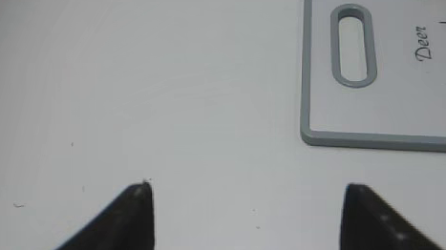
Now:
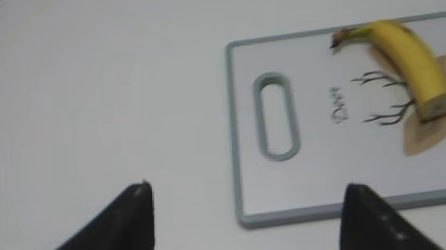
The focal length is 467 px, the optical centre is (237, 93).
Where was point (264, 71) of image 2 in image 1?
[344, 2]
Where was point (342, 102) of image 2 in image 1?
[427, 42]
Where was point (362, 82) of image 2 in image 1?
out of view
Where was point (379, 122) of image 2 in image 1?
out of view
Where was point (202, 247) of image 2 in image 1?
[261, 156]
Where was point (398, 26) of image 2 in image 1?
out of view
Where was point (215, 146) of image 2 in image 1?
[284, 66]
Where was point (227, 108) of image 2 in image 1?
[302, 33]
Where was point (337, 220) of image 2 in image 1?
[407, 153]
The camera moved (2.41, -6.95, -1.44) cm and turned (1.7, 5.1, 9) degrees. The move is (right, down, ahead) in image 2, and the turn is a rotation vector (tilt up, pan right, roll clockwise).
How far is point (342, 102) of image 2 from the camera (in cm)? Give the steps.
In image 1: (427, 42)
Lens distortion: small
With the camera's turn undone = (427, 42) rotated by (-1.7, -5.1, -9) degrees = (371, 32)
Disparity in y = 32 − 102 = -70 px
Pixels from centre = 32 − 93 = -61 px
Depth = (focal length × move down − pixels from centre × move ahead) / disparity = (467 × (-6.95) − (-61) × (-1.44)) / (-70) = (-3245.65 − 87.84) / (-70) = -3333.49 / (-70) = 47.6 cm
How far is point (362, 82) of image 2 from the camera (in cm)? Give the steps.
In image 1: out of view, so can't triangulate
Depth by eye ≈ 49.7 cm
